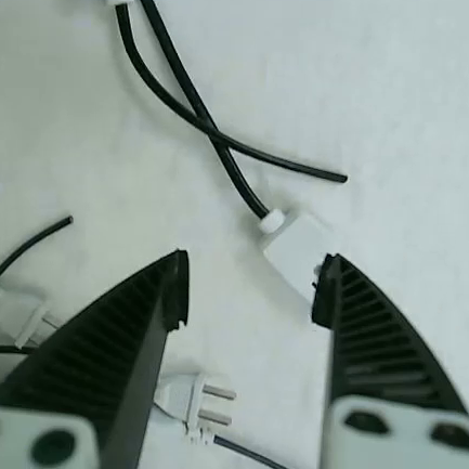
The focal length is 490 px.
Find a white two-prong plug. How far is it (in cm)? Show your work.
Location: (194, 399)
Opposite edges: (171, 376), (225, 426)
Size in the image = sqrt((225 - 171)**2 + (426 - 376)**2) = 74 px
Actual size ~ 3.6 cm
Depth = focal length * actual size / size in the image = 490 * 3.6 / 74 = 23.8 cm
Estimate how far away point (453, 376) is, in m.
0.22
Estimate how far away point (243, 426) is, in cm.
22.9
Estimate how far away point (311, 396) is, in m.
0.23
